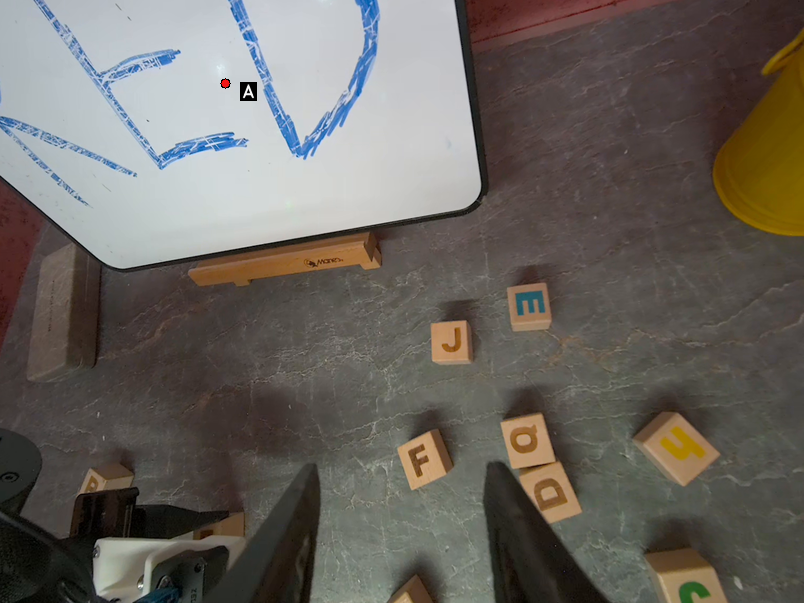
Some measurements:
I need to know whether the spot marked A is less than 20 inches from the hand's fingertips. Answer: yep
